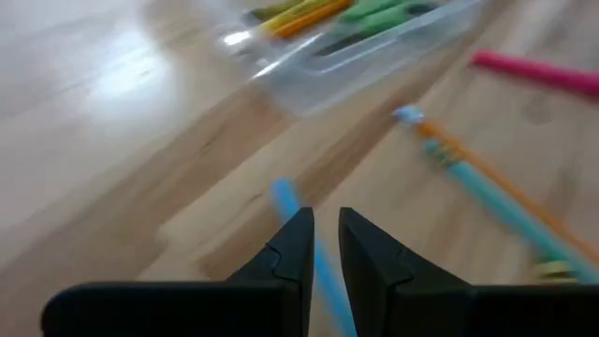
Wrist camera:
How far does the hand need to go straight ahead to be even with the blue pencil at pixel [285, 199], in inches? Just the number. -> 1.5
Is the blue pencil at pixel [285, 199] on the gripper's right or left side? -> left
